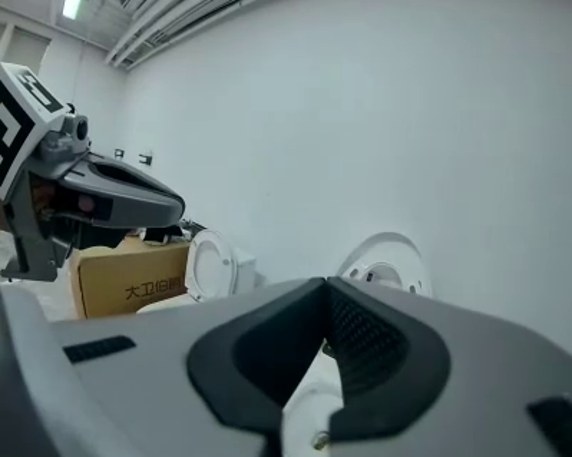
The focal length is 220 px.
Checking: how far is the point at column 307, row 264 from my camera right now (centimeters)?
110.0 centimeters.
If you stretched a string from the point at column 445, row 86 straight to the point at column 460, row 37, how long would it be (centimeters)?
29.1 centimeters.
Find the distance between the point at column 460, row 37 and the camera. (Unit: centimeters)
52.1 centimeters.
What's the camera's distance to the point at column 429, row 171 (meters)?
0.723 meters.
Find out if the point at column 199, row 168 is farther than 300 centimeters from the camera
No.
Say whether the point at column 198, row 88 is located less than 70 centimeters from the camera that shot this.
No.
